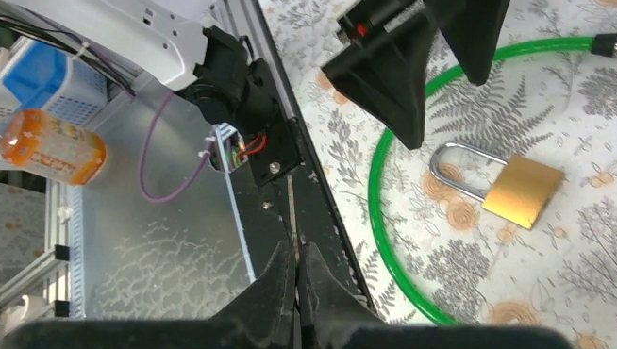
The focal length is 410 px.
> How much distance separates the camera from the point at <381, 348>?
Looks like 3 centimetres.
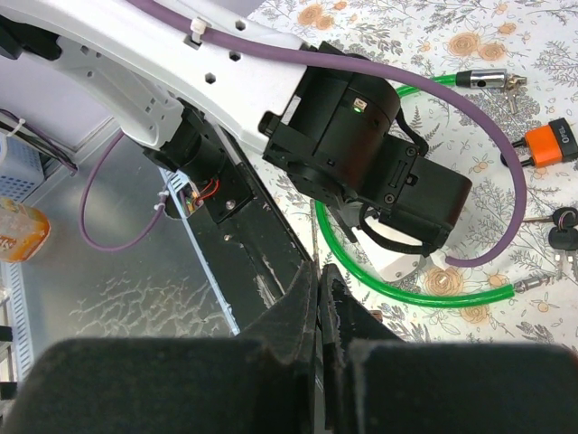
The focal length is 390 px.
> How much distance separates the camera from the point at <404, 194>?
Looks like 26 centimetres.
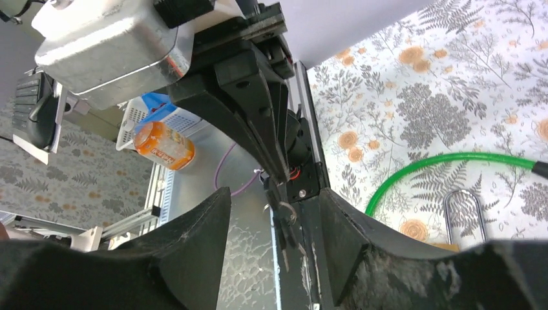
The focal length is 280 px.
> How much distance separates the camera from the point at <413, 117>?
Looks like 51 centimetres.
